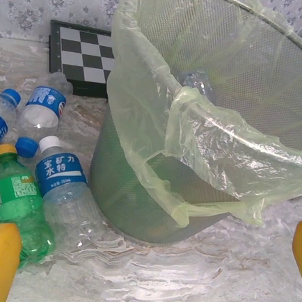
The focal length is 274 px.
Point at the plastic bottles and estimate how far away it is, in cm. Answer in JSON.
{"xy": [61, 177], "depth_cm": 35.5}
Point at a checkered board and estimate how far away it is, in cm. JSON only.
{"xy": [82, 55], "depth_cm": 55.2}
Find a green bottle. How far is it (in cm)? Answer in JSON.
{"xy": [12, 201], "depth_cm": 31.7}
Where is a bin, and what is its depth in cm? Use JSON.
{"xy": [134, 197], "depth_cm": 31.4}
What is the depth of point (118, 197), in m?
0.344
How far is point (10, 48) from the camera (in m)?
0.546
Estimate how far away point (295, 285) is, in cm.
45.7
